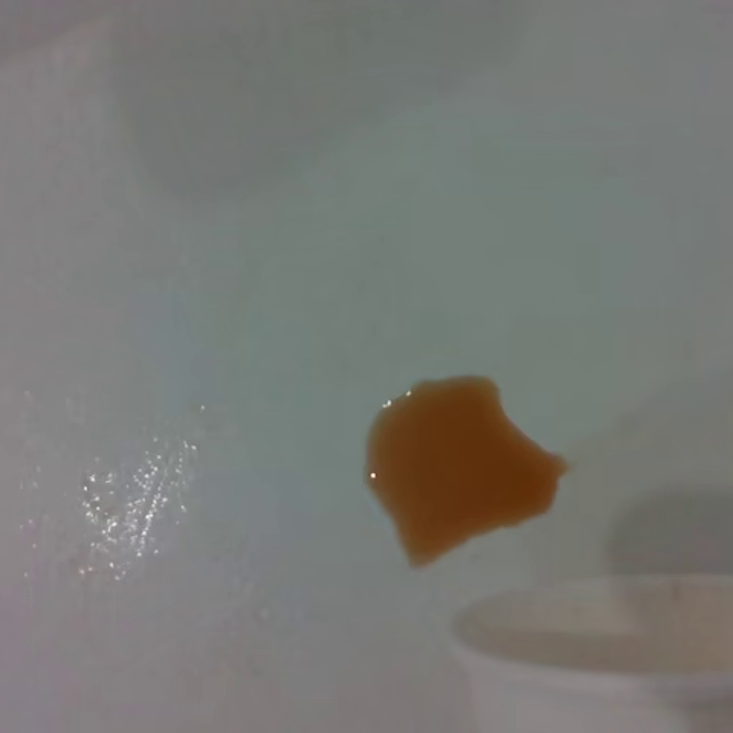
Q: Tell me how wide the stain near [455, 463] is. Give it in centimetres. Number only.
A: 3.7
Q: Need depth of the stain near [455, 463] from the camera. Give it in centimetres. Number only.
A: 21.9
